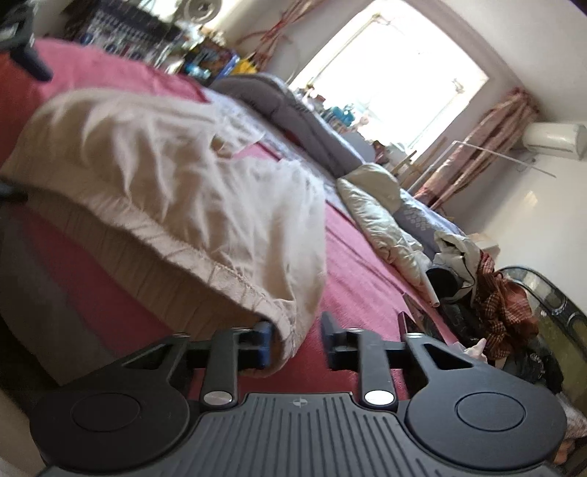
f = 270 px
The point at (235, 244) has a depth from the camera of 17.2 cm.
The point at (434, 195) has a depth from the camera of 227.8 cm.
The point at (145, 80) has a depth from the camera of 36.8 cm.
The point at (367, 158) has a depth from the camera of 190.8 cm.
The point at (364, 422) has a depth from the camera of 4.9 cm.
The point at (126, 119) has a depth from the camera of 19.1 cm.
